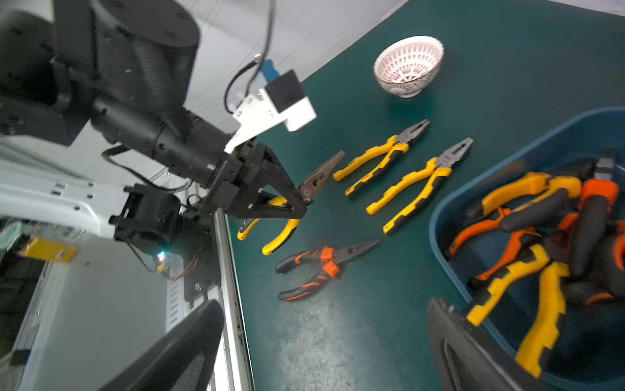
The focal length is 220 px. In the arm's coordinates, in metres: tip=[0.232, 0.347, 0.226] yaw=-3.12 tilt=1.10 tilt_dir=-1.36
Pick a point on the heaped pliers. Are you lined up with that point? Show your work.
Heaped pliers: pixel (398, 144)
Going straight down, the gripper lands at: (382, 340)
Gap right in the picture: about 0.068 m
Gap up in the picture: about 0.254 m
Picture right, in the arm's axes = (cos(yaw), sin(yaw)) = (cos(-3.12), sin(-3.12)) = (-1.000, -0.022)
Picture up, in the arm's axes = (-sin(yaw), cos(yaw)) = (0.022, -1.000)
Move = gap right * picture right + gap up * picture up = 0.068 * (-1.000, -0.022) + 0.254 * (0.022, -1.000) = (-0.062, -0.255) m
Target = tip + move = (0.232, 0.347) + (-0.062, -0.255) = (0.170, 0.092) m
Distance to move = sqrt((-0.062)^2 + (-0.255)^2) = 0.262 m
Lined up (within 0.02 m)? 0.262 >= 0.02, so no
